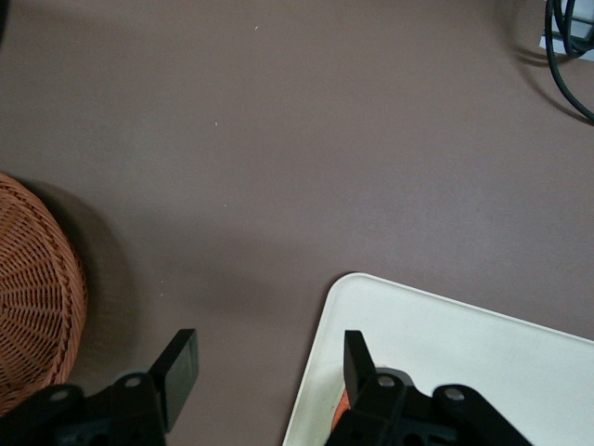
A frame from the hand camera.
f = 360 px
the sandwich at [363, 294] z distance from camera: Sandwich not visible
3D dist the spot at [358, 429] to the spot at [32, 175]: 46.0cm
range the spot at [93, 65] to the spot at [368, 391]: 44.9cm
